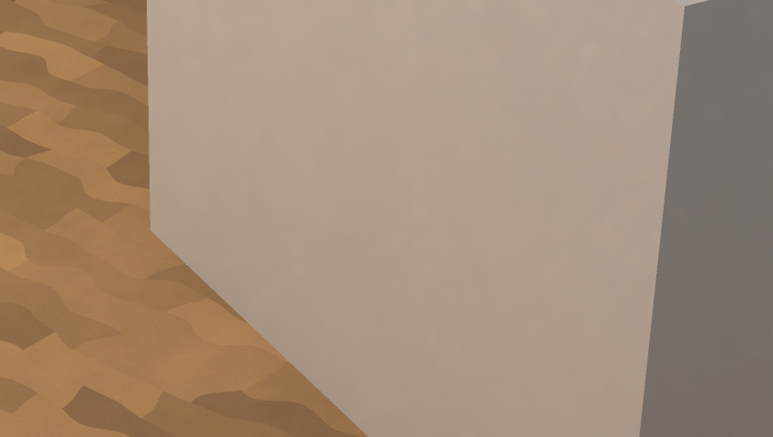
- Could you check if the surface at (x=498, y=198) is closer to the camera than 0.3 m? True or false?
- False.
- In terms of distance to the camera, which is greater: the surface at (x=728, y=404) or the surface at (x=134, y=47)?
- The surface at (x=134, y=47).
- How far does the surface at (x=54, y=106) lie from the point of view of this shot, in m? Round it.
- 1.04 m.
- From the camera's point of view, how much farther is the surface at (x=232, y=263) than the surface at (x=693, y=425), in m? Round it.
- 0.19 m.
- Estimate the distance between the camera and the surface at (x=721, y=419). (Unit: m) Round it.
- 0.71 m.
